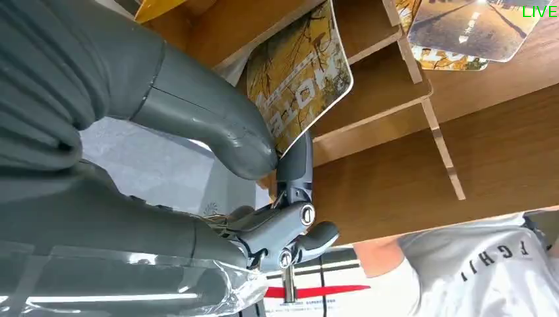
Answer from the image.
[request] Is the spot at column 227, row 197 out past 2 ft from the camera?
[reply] Yes
